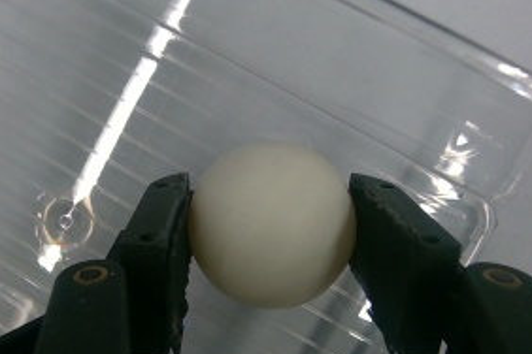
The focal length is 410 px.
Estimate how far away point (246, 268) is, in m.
0.077
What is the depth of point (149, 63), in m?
0.144
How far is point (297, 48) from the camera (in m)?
0.141
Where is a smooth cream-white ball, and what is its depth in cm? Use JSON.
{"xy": [270, 225], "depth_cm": 7.6}
